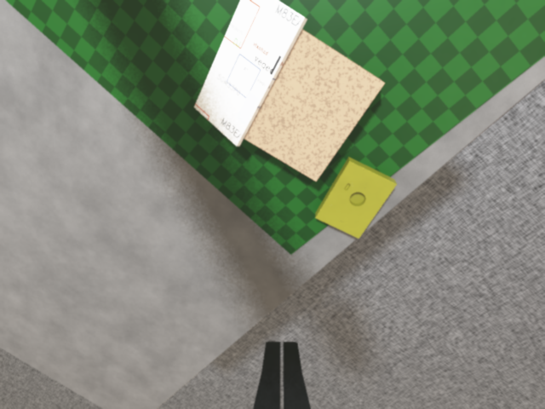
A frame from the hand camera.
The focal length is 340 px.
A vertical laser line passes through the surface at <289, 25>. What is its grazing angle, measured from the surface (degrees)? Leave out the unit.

61

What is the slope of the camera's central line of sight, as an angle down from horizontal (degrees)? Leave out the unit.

63

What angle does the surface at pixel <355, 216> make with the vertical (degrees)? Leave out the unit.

90

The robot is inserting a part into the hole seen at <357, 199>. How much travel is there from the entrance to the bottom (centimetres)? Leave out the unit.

0.8

